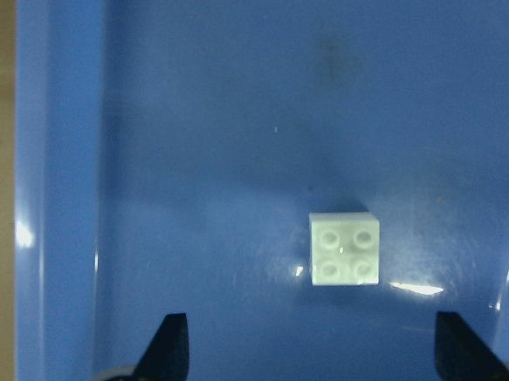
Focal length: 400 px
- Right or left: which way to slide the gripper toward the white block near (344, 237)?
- The answer is right.
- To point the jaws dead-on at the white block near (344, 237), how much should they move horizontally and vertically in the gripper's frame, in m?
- Move the gripper 0.018 meters to the right and 0.022 meters up.
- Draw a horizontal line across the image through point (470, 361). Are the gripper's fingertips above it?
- Yes.
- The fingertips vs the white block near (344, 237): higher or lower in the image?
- The fingertips are lower in the image.
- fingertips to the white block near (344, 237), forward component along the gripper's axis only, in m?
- 0.041 meters in the pointing direction.
